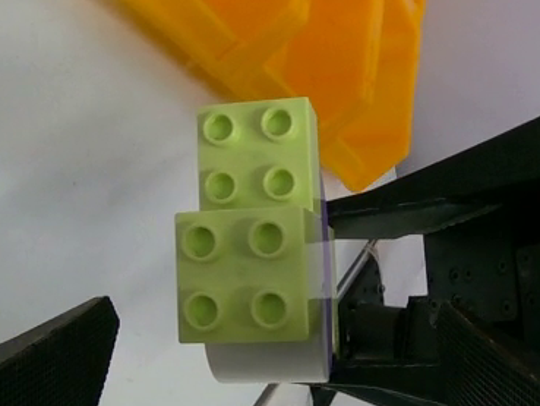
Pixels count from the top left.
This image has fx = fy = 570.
The lateral move that lines the hand up with the green brick at x=246, y=270 is 0.6 cm to the left.
From the lens, the green brick at x=246, y=270 is about 14.1 cm away.
